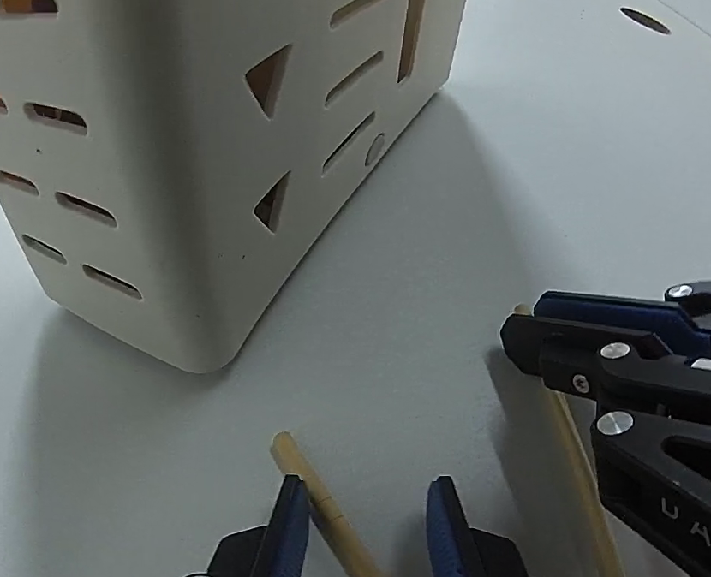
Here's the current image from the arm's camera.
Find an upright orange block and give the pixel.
Not in frame.
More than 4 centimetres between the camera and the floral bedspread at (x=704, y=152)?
Not in the image.
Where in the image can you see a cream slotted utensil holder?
(x=152, y=104)
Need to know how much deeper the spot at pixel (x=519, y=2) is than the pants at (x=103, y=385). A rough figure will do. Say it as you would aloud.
No pants in this image.
